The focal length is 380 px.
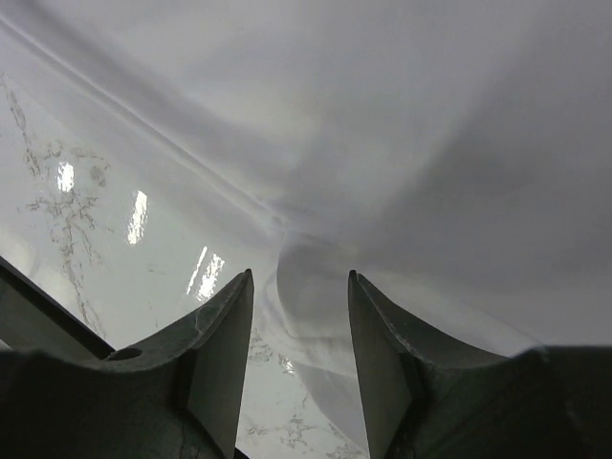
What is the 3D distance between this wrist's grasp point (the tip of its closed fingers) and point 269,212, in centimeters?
4.9

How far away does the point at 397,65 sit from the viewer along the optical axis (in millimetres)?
130

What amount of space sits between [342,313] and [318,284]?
20mm

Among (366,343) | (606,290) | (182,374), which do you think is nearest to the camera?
(182,374)

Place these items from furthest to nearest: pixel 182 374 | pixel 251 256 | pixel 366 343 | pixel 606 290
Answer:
pixel 251 256
pixel 606 290
pixel 366 343
pixel 182 374

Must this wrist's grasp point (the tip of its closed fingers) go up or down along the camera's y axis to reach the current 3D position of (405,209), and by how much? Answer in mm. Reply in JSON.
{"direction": "up", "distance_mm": 29}

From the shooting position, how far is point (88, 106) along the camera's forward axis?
0.20 meters

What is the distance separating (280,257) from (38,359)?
153 millimetres

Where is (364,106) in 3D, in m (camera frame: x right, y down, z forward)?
(0.023, -0.047, 0.141)

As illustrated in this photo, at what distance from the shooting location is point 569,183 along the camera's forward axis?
0.12 metres

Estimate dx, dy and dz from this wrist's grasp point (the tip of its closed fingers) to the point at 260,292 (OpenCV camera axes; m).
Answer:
(-0.022, 0.013, 0.058)

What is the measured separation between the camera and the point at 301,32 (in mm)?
138

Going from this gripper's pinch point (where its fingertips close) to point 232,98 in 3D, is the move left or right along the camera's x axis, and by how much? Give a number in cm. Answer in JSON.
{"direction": "left", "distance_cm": 2.9}

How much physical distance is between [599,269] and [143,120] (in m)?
0.21

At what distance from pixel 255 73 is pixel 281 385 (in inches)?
7.53

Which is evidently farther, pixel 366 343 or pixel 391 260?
pixel 391 260

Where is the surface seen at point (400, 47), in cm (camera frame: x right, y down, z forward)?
(3.3, -6.2, 12.7)

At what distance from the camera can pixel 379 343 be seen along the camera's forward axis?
89 mm

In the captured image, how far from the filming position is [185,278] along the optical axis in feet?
0.77

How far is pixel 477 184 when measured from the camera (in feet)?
0.45

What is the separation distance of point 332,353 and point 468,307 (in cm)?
7.9

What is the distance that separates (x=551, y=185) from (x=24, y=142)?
29.5 centimetres

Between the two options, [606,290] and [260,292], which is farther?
[260,292]

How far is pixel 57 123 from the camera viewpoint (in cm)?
21.9

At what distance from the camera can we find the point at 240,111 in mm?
163

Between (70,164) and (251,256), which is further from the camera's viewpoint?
(70,164)

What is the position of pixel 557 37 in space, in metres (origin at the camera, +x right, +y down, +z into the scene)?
(0.074, -0.057, 0.109)
